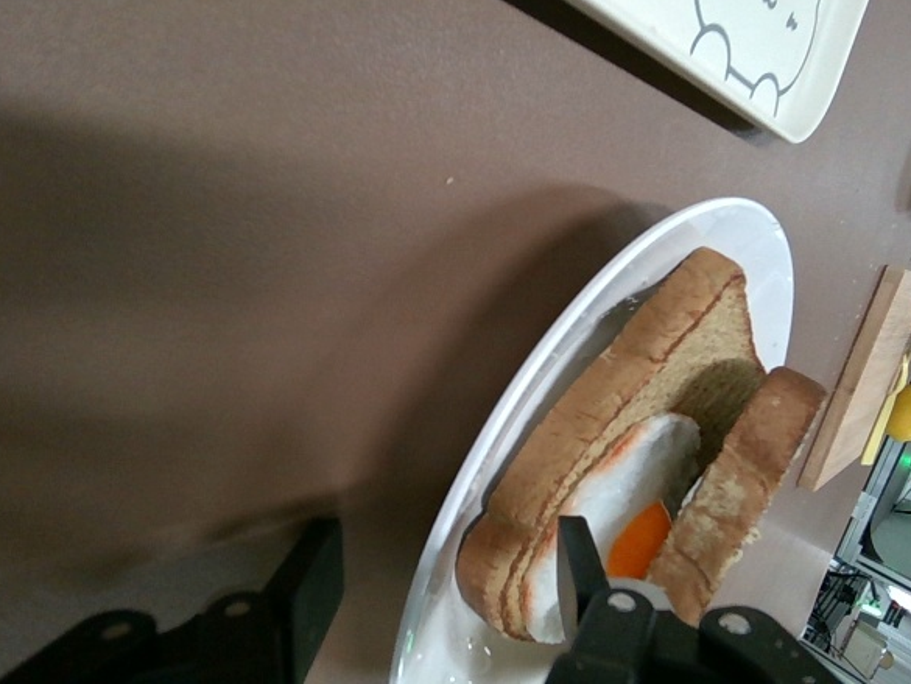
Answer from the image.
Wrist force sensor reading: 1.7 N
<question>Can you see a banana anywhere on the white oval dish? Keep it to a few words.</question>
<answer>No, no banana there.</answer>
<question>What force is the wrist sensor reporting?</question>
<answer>The wrist force sensor reports 1.7 N.</answer>
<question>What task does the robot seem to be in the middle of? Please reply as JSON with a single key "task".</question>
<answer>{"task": "preparing or handling food on a table"}</answer>
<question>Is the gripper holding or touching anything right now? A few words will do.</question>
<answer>Possibly touching the food; unclear</answer>
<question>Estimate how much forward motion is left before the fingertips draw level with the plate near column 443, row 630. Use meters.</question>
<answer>0.010 meters</answer>
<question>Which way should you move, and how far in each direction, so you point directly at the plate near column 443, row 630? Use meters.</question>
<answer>0.002 meters to the left, 0.031 meters down</answer>
